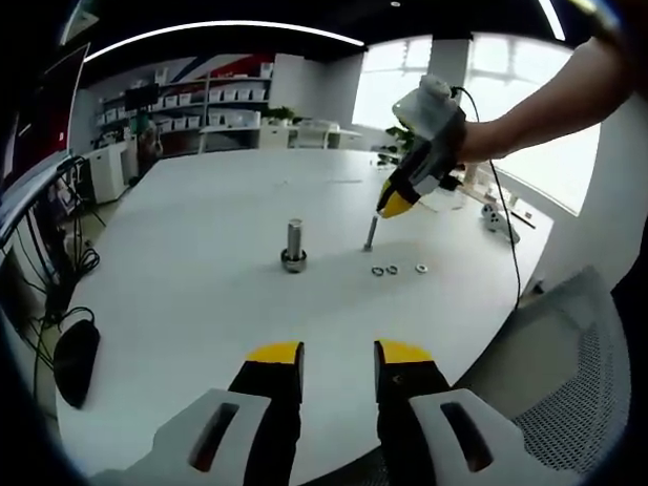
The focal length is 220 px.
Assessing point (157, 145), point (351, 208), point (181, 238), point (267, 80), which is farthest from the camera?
point (267, 80)

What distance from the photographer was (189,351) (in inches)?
6.75

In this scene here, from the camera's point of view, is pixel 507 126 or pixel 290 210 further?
pixel 290 210

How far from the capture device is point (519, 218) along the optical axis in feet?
2.466

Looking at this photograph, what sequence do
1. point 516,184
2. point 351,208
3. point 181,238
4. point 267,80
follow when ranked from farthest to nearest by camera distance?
point 267,80 → point 516,184 → point 351,208 → point 181,238

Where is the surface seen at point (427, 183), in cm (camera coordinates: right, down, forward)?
(13.0, -7.6, 25.2)

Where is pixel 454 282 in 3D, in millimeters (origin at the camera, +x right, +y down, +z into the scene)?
(209, 65, 310)

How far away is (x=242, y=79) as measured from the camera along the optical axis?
365.5 centimetres

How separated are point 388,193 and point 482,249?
0.303 m

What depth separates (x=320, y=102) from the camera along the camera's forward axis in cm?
456.4

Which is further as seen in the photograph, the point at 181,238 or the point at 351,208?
the point at 351,208

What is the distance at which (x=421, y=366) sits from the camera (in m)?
0.078

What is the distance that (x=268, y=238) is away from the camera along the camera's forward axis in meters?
0.357

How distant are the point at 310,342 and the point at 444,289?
0.711 feet

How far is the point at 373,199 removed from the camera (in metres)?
0.576

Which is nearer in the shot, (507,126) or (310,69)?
(507,126)

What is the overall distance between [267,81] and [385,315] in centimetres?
540.2

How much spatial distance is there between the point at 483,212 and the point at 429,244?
38.5cm

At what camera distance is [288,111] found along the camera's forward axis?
287.8 cm

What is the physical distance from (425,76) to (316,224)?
0.311 m

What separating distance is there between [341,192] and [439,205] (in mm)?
322

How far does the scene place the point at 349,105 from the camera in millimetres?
3827

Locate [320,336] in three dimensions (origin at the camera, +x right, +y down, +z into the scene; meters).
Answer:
(-0.004, 0.096, 0.215)
